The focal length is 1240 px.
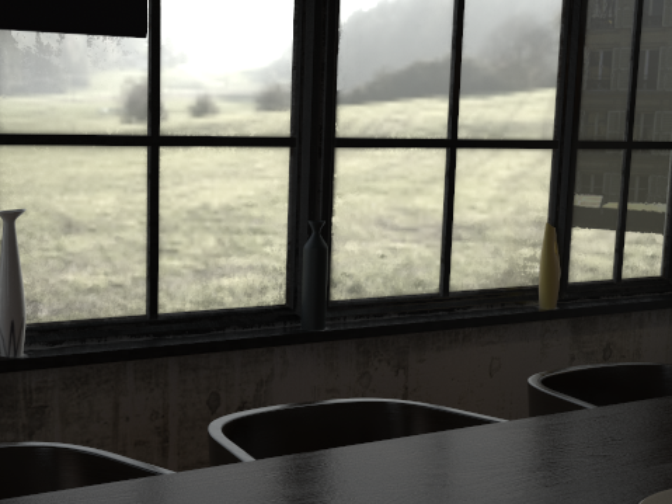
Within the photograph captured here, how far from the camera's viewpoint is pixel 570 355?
4.78 meters

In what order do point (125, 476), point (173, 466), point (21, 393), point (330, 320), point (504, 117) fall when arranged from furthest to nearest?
point (504, 117) → point (330, 320) → point (173, 466) → point (21, 393) → point (125, 476)

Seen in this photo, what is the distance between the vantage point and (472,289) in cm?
458

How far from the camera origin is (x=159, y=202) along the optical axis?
12.3 feet

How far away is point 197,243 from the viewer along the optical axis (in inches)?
152

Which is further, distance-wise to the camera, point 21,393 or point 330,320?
point 330,320

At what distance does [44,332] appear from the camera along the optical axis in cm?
356

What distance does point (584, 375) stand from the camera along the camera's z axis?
3602 millimetres

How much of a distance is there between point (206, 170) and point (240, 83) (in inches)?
11.4

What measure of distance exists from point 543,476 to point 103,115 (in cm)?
181

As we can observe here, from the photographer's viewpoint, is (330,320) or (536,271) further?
(536,271)

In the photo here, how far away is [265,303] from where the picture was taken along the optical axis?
4037 millimetres

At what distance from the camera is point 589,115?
4845 millimetres

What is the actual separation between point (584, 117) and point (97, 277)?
2.09 meters

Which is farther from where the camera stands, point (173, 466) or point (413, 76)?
point (413, 76)

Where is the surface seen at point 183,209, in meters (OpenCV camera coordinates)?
(-0.47, -0.13, 3.81)

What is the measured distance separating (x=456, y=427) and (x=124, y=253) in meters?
1.24

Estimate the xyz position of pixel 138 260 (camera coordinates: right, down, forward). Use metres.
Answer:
(-0.60, 0.03, 3.74)

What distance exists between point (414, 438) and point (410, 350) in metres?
1.62

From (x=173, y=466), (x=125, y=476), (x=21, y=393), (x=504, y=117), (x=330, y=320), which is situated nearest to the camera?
(x=125, y=476)

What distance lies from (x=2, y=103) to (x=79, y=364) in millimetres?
758

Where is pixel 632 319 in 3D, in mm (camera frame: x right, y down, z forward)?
(1157, 269, 4969)

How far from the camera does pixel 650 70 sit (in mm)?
5018
